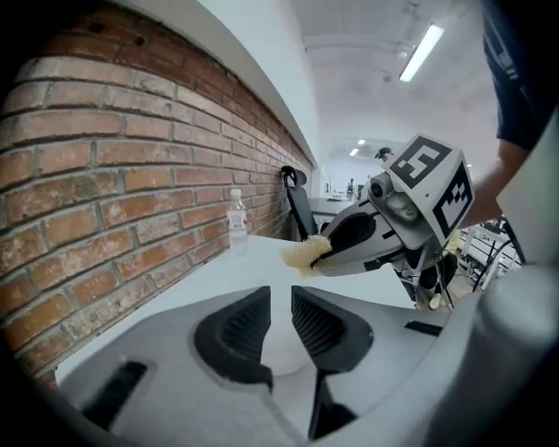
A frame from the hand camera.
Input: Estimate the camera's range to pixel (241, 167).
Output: around 52.7 cm
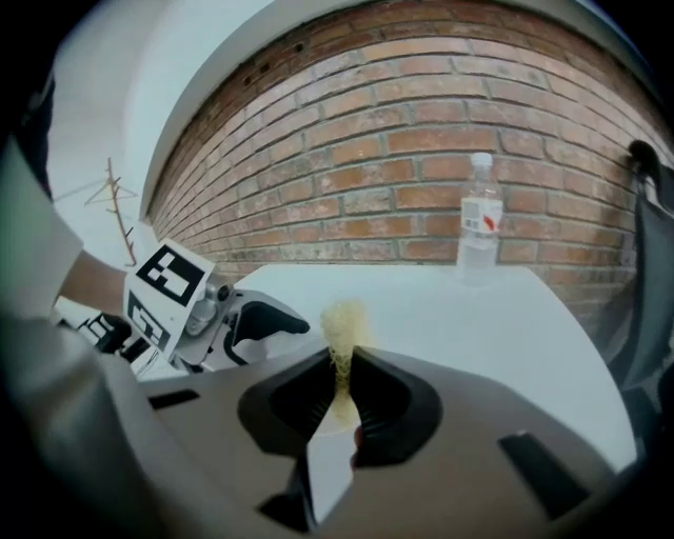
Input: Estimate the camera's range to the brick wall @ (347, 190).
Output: around 34.6 cm
